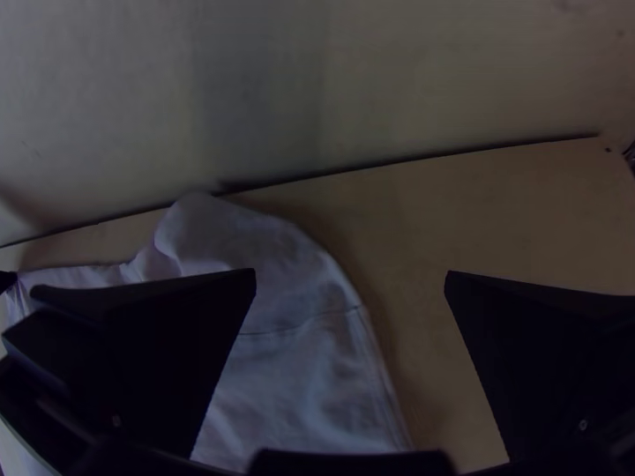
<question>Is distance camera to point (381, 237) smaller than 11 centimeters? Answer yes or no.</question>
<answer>no</answer>
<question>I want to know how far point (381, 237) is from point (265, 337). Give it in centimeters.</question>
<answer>I'd say 11.4 centimeters.</answer>
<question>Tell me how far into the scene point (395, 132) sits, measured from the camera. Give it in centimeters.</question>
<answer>Depth: 23.2 centimeters.</answer>
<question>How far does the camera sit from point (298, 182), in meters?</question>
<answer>I'd estimate 0.261 meters.</answer>
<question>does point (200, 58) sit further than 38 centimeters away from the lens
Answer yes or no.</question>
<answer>no</answer>
